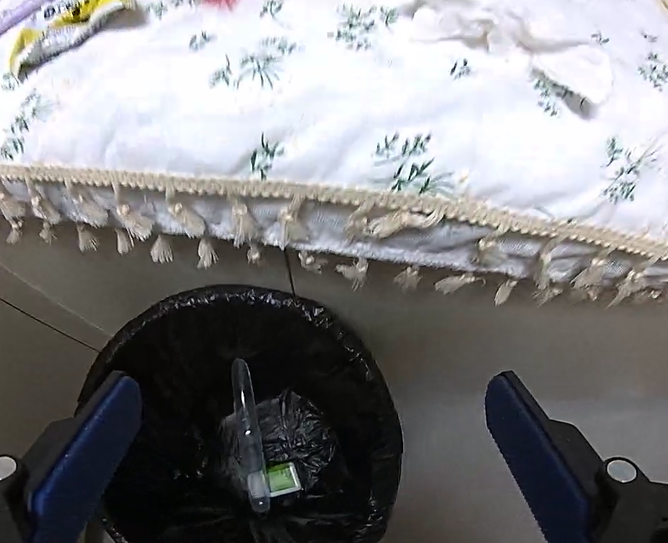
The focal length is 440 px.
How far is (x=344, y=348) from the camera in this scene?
36.1cm

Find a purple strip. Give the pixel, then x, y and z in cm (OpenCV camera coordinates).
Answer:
(18, 14), at (-24.9, -20.3, 23.1)

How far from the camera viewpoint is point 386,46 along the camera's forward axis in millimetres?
200

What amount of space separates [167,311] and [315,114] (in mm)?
257

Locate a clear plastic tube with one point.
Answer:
(247,420)

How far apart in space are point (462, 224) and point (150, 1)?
233 mm

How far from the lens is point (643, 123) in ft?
0.611

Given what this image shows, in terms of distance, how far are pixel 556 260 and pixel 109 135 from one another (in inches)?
8.79

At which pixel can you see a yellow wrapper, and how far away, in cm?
[74, 18], 19.5 cm

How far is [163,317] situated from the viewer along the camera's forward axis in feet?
1.210

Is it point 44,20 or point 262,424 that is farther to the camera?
point 262,424

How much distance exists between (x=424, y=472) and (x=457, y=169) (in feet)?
2.780

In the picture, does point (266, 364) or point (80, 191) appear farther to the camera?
point (266, 364)

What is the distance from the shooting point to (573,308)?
0.331m

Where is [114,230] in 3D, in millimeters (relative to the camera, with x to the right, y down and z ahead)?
(-144, -26, 259)

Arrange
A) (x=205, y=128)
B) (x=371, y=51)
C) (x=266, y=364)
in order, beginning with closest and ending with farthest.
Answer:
1. (x=205, y=128)
2. (x=371, y=51)
3. (x=266, y=364)

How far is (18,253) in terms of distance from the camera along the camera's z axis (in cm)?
41.9

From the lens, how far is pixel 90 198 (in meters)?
0.204

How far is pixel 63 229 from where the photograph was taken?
0.257 meters

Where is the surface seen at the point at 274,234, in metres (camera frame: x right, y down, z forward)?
(-0.031, -0.019, 0.223)

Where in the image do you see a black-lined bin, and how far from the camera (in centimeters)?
(236, 296), 37.4 centimeters
